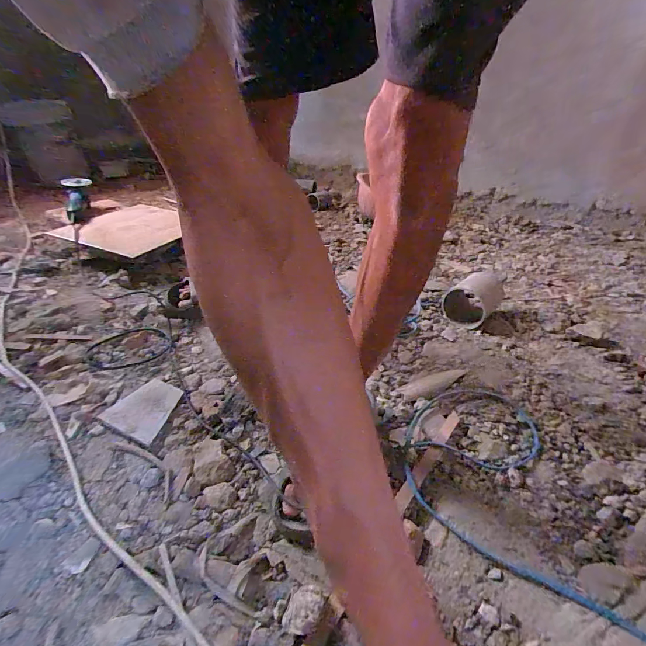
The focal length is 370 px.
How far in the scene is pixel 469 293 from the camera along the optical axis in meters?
1.108

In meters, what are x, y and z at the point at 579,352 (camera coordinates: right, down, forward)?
(0.593, 0.068, 0.860)

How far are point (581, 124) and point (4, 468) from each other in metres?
2.279

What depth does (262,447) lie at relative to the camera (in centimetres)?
66.0

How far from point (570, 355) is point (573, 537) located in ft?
1.481

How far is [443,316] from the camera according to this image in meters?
1.016

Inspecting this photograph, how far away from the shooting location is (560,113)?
1.664m

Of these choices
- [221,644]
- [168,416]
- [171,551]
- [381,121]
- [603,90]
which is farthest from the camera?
[603,90]

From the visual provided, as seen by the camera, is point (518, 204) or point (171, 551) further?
point (518, 204)

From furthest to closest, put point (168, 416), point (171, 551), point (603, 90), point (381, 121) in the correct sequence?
point (603, 90), point (168, 416), point (171, 551), point (381, 121)

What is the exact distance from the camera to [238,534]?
53.2 centimetres

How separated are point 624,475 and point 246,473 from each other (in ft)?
1.995

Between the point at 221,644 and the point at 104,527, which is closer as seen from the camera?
the point at 221,644

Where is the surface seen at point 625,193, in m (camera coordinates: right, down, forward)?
(1.351, -0.577, 1.656)

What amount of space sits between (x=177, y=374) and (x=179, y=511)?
32.7cm

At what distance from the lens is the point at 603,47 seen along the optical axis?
154.2 centimetres

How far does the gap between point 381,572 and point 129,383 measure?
2.454 ft

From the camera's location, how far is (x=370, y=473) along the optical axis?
198mm

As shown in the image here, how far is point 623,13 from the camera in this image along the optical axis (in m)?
1.475

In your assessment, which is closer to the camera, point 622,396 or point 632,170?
point 622,396

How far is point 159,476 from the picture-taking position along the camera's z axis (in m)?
0.603

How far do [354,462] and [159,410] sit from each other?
618 millimetres

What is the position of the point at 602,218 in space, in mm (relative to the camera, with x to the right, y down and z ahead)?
(1238, -465, 1645)
